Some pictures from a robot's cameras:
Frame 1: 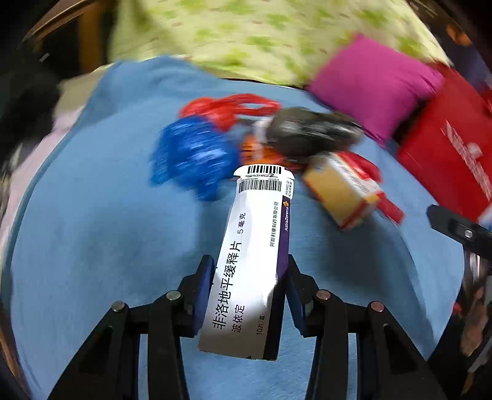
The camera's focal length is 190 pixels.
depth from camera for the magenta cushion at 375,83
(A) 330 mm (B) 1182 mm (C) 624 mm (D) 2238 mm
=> A
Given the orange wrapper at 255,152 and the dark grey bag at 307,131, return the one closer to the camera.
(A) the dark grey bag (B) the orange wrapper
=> A
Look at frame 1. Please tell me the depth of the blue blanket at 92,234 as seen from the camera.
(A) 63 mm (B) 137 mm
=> B
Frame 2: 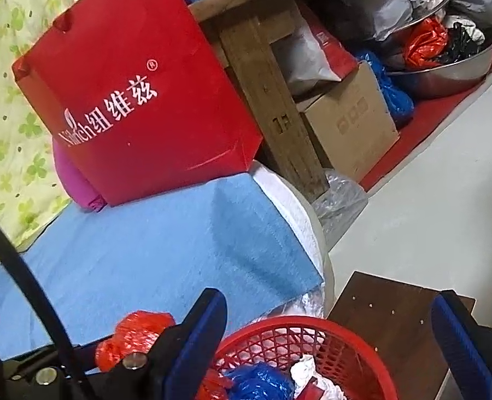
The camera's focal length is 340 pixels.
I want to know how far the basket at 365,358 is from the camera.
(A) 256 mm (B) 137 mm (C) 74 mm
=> A
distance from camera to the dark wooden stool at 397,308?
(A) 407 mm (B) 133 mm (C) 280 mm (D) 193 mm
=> A
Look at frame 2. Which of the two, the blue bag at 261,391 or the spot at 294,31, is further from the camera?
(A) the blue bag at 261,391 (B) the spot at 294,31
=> B
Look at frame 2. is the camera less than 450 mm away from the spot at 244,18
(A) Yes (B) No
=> B
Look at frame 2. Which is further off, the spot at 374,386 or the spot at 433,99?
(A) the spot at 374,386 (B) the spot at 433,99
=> B
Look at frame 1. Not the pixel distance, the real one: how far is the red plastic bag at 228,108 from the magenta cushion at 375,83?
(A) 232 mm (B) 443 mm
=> B
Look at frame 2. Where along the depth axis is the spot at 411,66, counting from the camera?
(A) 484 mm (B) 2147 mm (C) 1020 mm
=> C
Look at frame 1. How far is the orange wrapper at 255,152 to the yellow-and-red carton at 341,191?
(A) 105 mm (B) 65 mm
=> A
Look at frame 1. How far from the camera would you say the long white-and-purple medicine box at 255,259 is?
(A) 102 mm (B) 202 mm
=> A
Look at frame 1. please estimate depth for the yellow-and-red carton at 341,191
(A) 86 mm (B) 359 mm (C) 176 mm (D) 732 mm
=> C
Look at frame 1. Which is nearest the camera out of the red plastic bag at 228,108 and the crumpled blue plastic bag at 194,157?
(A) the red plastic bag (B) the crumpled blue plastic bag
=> B
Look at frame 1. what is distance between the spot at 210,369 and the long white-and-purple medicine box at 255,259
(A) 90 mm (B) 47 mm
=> A
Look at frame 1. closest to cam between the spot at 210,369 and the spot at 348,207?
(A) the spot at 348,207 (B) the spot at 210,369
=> B
